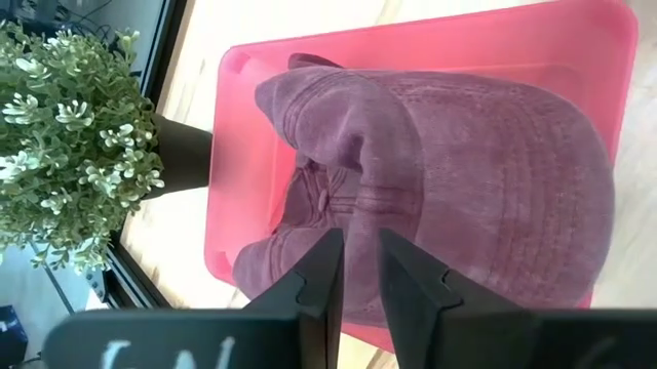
At what distance from the camera does the spot at pixel column 570, row 45 appear (centimetres)?
15.3
Between the spot at pixel column 298, row 275 and the spot at pixel column 323, row 83, what's closest to the camera?
spot at pixel column 298, row 275
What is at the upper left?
It is a leafy green plant in a dark pot.
What's the camera depth reading for the maroon cap at column 463, row 163 (centimetres)?
14.9
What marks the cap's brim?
Curved rows of stitching run along the brim.
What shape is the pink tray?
The pink tray is a rectangle with rounded corners.
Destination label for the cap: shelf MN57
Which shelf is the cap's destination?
Shelf MN57
